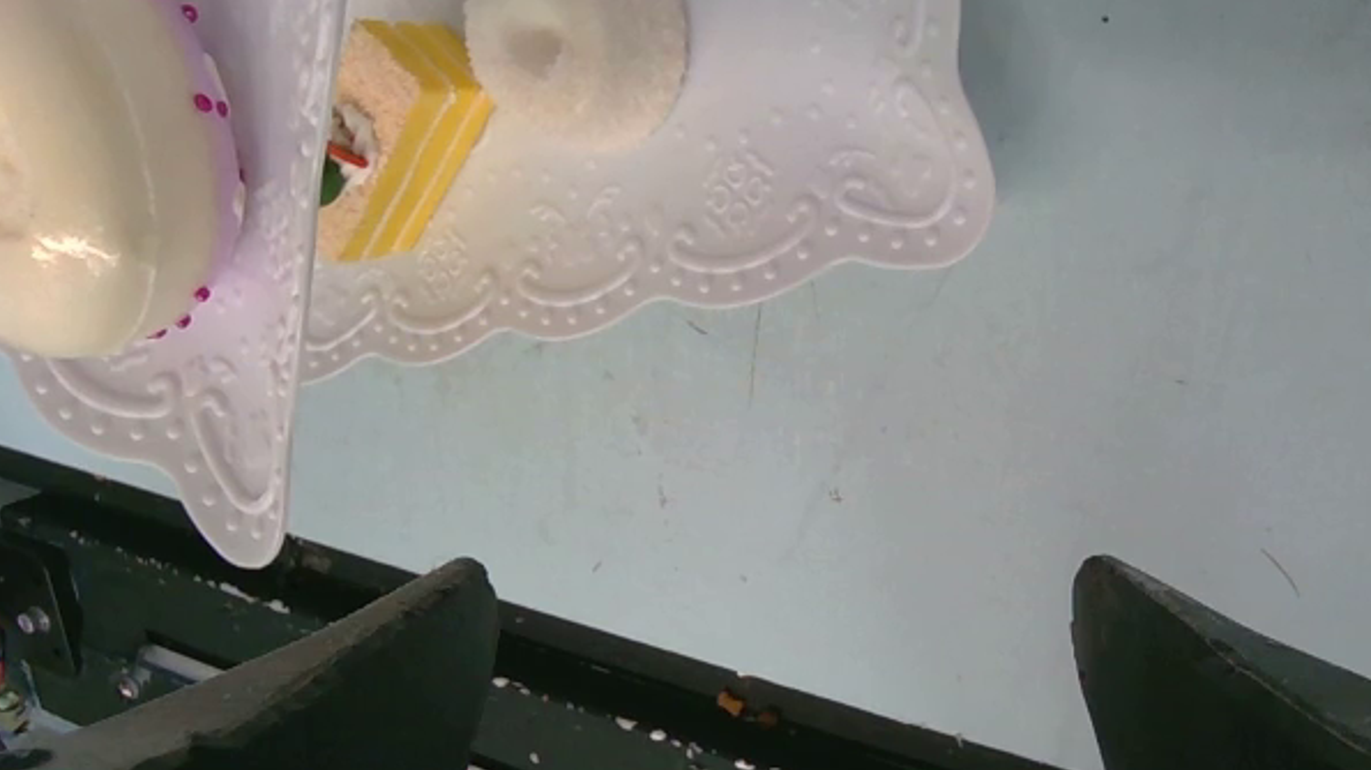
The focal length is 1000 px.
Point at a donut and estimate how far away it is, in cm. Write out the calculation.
Location: (574, 5)
Edges: (468, 32), (685, 32)
Size in the image = 685 − 468 = 217 px
Actual size ≈ 5.4 cm
Distance from the camera = focal length × actual size / size in the image = 1000 × 5.4 / 217 = 24.9 cm
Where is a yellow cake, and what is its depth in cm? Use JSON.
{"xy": [411, 95], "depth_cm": 25.6}
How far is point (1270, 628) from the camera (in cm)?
25.7
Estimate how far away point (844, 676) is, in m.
0.32
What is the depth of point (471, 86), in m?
0.27
